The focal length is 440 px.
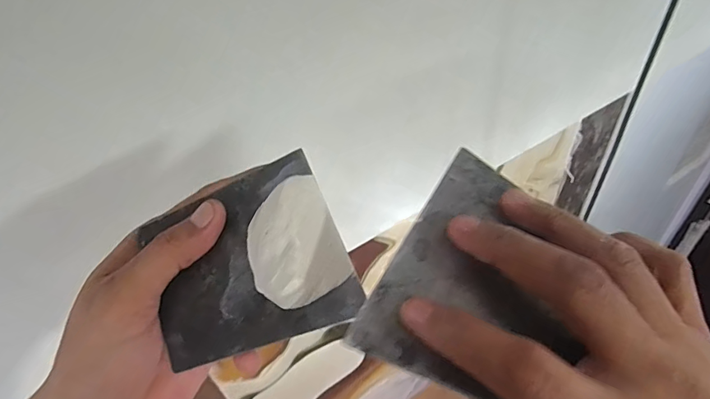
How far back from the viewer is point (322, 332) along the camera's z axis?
0.976 m

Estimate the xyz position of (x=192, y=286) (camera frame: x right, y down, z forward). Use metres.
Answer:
(-0.083, 0.044, 0.226)

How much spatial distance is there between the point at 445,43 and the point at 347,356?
2.611 ft

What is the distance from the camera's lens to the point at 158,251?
8.45 inches

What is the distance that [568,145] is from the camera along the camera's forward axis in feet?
3.625

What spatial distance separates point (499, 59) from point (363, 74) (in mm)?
178

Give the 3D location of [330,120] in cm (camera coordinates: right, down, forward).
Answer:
(-2.9, -9.4, 52.3)

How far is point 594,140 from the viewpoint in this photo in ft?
4.235

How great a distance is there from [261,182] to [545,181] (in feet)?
3.532

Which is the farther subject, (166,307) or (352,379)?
(352,379)

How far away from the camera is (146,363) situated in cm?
21.5

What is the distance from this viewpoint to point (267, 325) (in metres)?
0.217

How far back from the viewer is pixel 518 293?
0.620ft

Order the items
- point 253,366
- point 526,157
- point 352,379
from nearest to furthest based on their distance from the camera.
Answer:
point 253,366 → point 526,157 → point 352,379

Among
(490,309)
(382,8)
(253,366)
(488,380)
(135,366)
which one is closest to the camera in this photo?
(488,380)

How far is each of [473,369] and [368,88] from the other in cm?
41.6

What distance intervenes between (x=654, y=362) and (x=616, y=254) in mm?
40

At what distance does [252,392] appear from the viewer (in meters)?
0.935

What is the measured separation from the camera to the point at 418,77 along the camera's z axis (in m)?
0.523

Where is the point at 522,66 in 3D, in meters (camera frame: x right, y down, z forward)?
(0.221, -0.175, 0.584)

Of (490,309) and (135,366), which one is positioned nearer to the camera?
(490,309)

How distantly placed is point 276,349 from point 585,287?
852 millimetres

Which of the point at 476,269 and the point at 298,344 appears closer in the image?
the point at 476,269
